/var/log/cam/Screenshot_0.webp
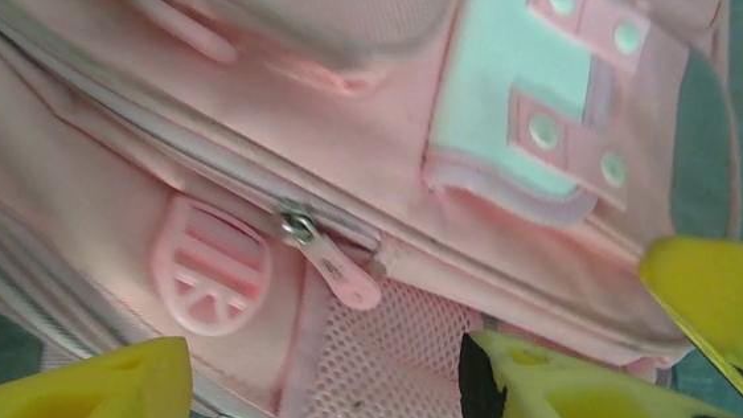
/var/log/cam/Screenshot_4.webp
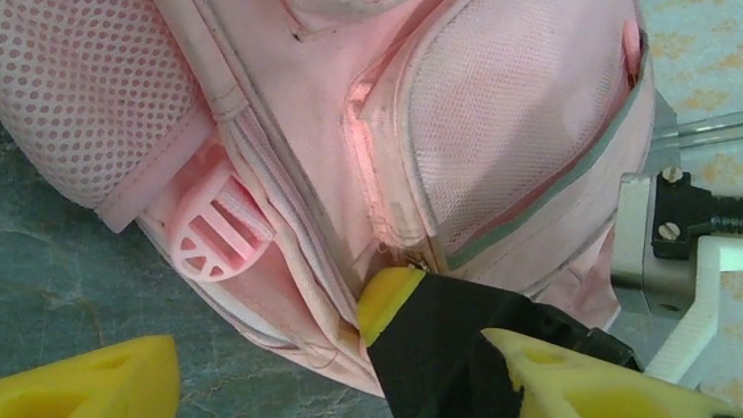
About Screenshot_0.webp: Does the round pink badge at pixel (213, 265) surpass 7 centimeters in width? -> no
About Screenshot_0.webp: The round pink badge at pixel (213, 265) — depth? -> approx. 13.7 centimeters
